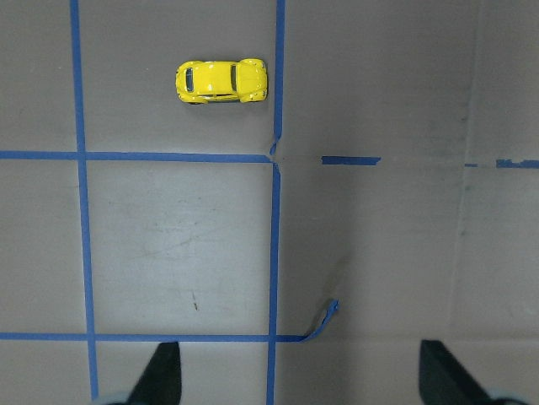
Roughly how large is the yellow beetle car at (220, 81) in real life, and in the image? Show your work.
Actual span ≈ 10.4 cm
Edge pixels: (176, 83), (267, 79)
Apparent span = √((267 - 176)² + (83 - 79)²) = 91 px
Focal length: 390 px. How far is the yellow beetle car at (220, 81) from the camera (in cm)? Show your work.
Depth = focal length · actual span / apparent span = 390 · 10.4 / 91 = 44.6 cm
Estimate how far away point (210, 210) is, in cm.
49.2
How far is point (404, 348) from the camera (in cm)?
52.9
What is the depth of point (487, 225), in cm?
50.4
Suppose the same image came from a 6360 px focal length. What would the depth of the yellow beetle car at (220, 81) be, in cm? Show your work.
Depth = focal length · actual span / apparent span = 6360 · 10.4 / 91 = 726.9 cm
